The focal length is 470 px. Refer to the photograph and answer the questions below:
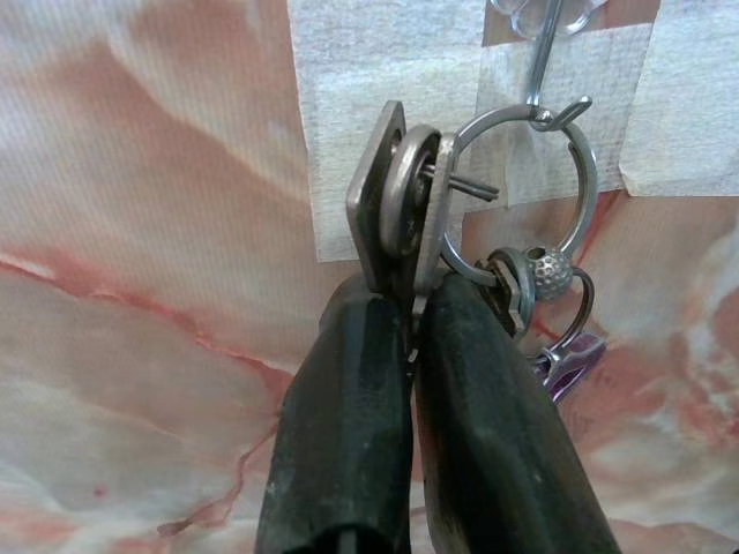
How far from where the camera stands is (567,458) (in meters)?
0.06

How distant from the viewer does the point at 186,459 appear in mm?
153

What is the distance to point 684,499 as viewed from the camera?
8.43 inches

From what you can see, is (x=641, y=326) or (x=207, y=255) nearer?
(x=207, y=255)

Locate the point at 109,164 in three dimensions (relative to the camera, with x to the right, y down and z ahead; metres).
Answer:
(-0.053, -0.022, 0.093)

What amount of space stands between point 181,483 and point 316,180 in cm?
12.4

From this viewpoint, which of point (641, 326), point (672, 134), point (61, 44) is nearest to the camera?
point (61, 44)

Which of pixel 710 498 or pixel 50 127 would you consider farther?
pixel 710 498

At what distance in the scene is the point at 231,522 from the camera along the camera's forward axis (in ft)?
0.60

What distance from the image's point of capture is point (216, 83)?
0.09 m

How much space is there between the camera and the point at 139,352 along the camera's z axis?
0.12m

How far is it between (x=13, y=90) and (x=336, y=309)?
0.07 meters

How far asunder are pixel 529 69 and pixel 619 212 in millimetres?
44

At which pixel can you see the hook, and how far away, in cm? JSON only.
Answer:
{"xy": [538, 69], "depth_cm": 9.2}

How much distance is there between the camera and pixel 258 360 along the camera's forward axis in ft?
0.43

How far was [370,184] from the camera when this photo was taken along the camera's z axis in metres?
0.09

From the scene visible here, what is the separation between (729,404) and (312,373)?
7.11 inches

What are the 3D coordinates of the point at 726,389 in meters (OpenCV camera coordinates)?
(0.129, 0.042, 0.167)
